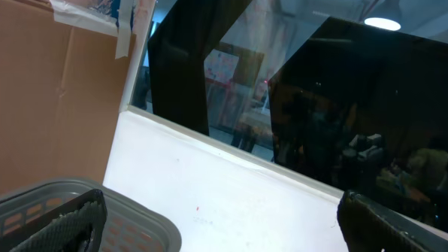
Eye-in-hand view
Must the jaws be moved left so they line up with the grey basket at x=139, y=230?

Yes.

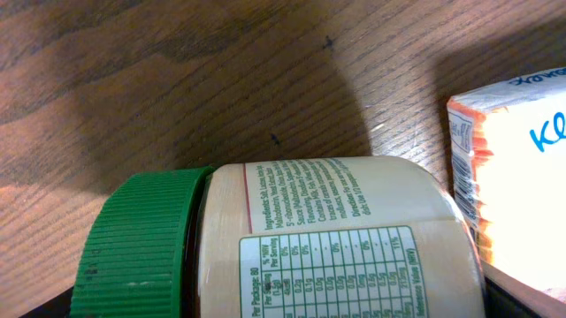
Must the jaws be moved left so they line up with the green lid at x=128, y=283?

Yes.

